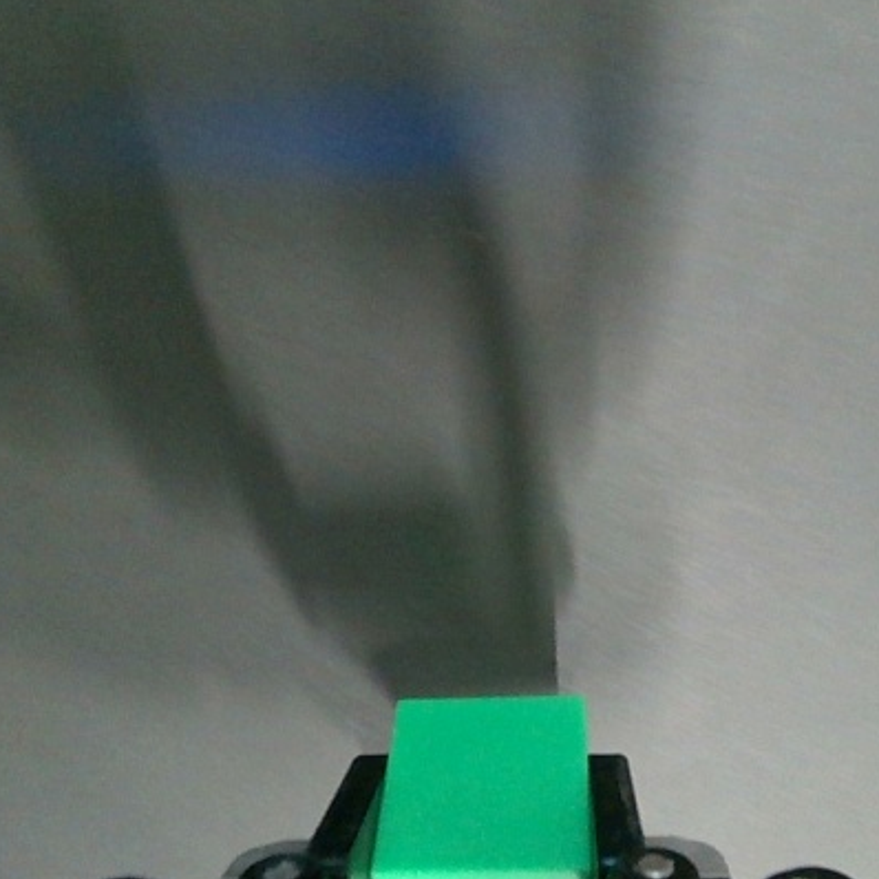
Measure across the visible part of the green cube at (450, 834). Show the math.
Physical size ~ 3.5 cm
Edges: (372, 836), (593, 832)
Size in pixels = sqrt((593 - 372)**2 + (836 - 832)**2) = 221 px
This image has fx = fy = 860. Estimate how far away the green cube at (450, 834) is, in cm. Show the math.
Depth = focal length * physical size / size in pixels = 860 * 3.5 / 221 = 13.6 cm
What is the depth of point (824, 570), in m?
0.160
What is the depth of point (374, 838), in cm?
14.4
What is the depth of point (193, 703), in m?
0.174
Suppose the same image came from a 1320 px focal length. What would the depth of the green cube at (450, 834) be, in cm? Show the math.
Depth = focal length * physical size / size in pixels = 1320 * 3.5 / 221 = 20.9 cm
